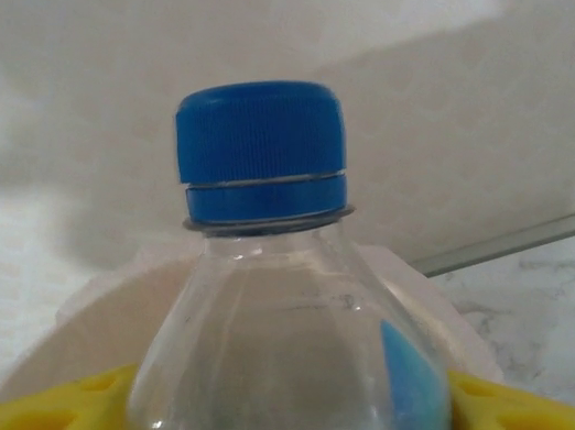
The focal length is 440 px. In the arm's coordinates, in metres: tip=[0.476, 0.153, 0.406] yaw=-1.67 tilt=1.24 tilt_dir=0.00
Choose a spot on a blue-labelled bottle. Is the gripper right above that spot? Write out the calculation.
Blue-labelled bottle: at (288, 372)
Where the gripper would land: (288, 389)
Offset right in the picture ≈ 0.007 m
Offset up in the picture ≈ -0.009 m (as if seen from straight overhead; perspective puts the point's pixel above the landing spot)
Picture right, in the arm's axes = (cos(yaw), sin(yaw)) = (cos(-1.67), sin(-1.67)) = (-0.099, -0.995)
Picture up, in the arm's axes = (-sin(yaw), cos(yaw)) = (0.995, -0.099)
Move = offset right × picture right + offset up × picture up = 0.007 × (-0.099, -0.995) + (-0.009) × (0.995, -0.099) = (-0.010, -0.006) m
Target = tip + move = (0.476, 0.153) + (-0.010, -0.006) = (0.466, 0.147) m
Distance to move = √((-0.010)² + (-0.006)²) = 0.012 m
Lined up (within 0.02 m)? 0.012 < 0.02, so yes
